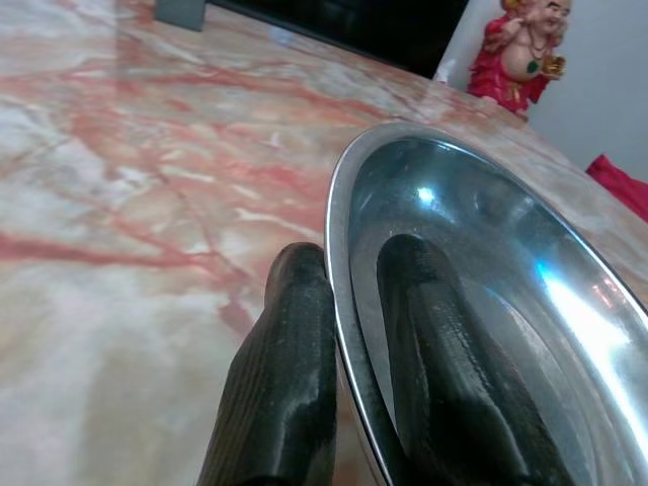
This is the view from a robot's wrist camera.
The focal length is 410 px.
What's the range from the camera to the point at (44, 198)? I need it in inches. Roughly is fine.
9 inches

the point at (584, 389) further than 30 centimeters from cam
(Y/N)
N

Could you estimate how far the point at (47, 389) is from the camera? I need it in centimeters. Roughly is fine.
15 centimeters

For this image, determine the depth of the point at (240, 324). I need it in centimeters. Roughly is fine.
20 centimeters

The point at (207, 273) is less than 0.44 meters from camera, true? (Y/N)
Y

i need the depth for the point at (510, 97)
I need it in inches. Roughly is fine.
56 inches

